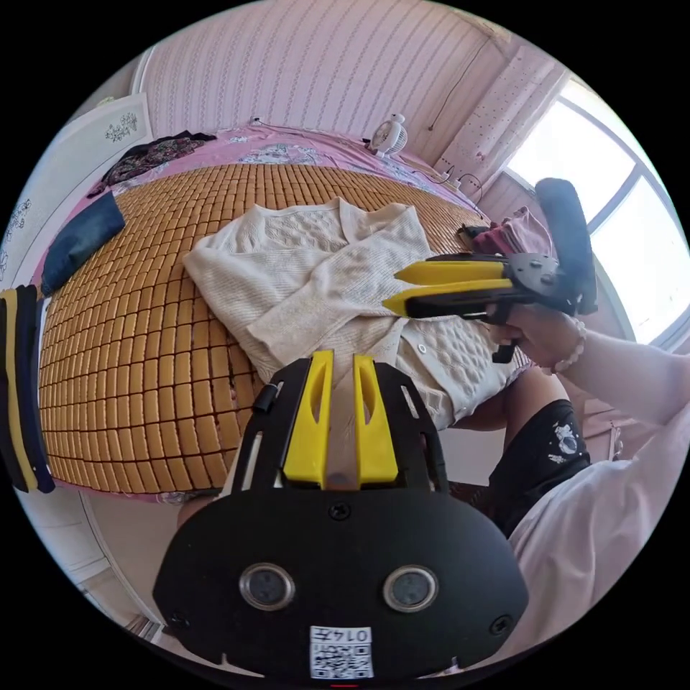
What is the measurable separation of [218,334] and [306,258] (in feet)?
0.687

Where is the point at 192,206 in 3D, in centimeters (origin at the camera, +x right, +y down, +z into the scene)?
(-40.2, -38.1, 35.2)

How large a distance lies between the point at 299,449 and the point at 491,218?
2403 millimetres

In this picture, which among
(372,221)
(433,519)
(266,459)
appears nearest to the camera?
(433,519)

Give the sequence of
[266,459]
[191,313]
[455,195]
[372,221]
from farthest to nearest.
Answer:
[455,195] → [372,221] → [191,313] → [266,459]

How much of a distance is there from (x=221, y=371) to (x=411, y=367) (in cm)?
28.6

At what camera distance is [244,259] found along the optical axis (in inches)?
12.24

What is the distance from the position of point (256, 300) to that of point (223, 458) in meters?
0.228

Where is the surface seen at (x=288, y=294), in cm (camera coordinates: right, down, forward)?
(-9.3, -9.4, 31.1)

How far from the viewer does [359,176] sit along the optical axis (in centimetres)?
67.3

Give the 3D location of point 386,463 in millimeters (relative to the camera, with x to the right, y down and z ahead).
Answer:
(14, 39, 64)

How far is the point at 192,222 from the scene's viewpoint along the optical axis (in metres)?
0.331

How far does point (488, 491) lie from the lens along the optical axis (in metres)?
0.366

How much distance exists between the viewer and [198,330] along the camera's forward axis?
0.252 meters

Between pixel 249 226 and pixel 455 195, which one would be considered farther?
pixel 455 195

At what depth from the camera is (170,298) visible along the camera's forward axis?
25.4 cm

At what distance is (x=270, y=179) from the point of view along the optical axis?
1.616 feet

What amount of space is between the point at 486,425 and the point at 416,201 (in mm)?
923

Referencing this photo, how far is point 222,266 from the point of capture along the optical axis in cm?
28.9

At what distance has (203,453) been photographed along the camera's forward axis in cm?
19.6

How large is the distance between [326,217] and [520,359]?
26.39 inches

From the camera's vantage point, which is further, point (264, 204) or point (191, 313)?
point (264, 204)

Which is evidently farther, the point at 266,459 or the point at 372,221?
the point at 372,221
